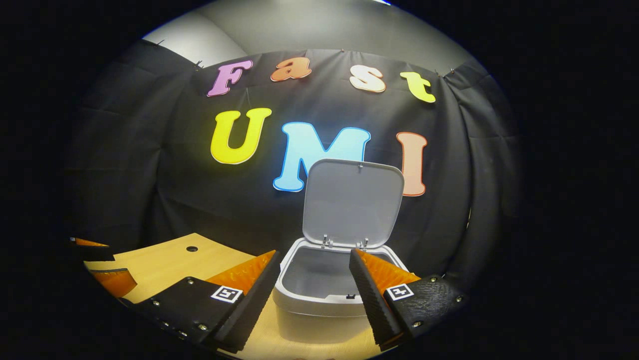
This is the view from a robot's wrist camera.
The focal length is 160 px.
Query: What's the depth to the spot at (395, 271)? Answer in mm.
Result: Maybe 93 mm.
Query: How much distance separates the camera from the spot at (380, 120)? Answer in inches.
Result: Maybe 22.8 in.
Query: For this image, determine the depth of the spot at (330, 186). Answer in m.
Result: Somewhere near 0.286 m.
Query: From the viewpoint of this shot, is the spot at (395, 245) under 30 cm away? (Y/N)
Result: N
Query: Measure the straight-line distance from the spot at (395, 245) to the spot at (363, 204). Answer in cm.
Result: They're about 44.6 cm apart.
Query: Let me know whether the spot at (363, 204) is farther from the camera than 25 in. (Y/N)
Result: N
